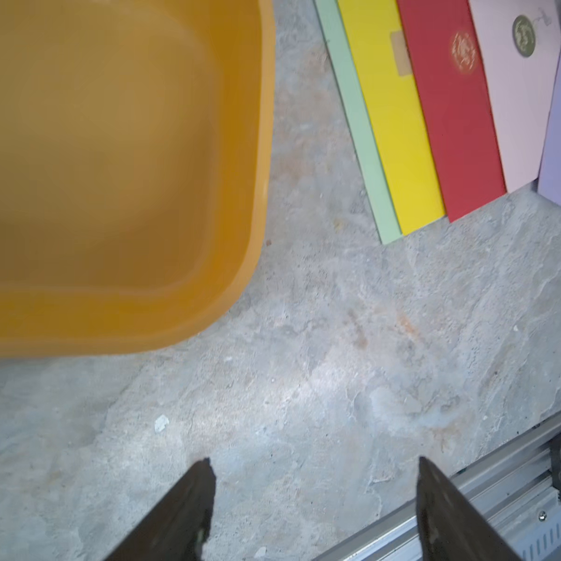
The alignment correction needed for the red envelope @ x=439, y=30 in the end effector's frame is 9.0 cm right and 14.5 cm up.
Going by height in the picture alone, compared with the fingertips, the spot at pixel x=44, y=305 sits higher.
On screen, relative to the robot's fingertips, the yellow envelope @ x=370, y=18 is higher.
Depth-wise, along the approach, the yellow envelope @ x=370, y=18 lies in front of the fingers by 20.2 cm.
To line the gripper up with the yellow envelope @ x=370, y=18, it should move 3.6 cm right and 14.6 cm up.
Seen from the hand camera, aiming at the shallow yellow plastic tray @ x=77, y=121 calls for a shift up.
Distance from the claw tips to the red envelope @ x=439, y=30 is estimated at 28.3 cm.
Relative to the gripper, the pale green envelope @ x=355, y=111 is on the right.
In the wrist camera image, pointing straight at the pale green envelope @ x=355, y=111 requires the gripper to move up.
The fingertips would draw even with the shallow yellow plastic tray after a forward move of 10.8 cm.
